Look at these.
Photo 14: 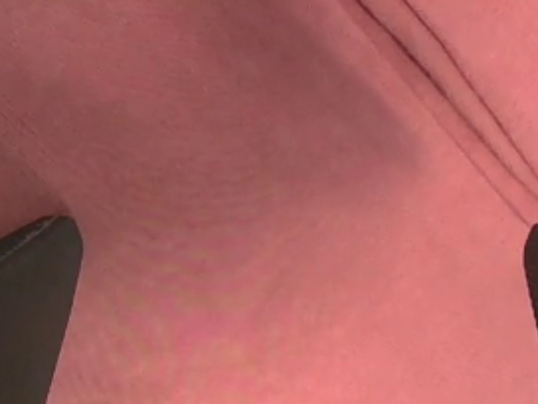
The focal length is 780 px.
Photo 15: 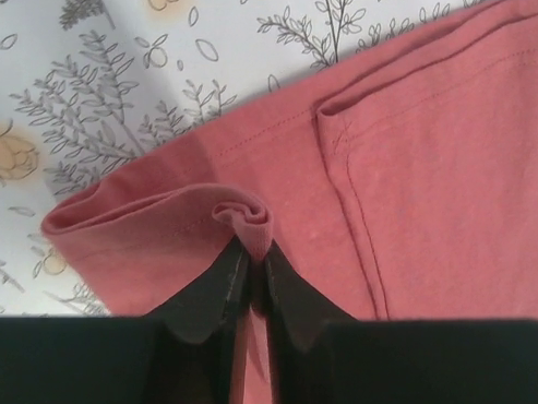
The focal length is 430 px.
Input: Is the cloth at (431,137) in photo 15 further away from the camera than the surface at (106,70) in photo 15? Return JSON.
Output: {"estimate": true}
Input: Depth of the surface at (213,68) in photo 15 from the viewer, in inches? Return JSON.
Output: {"estimate_in": 6.5}
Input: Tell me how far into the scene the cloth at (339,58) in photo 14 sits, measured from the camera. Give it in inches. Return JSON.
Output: {"estimate_in": 6.4}
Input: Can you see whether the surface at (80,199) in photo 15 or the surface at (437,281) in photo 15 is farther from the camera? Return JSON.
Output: {"estimate": "surface at (437,281) in photo 15"}
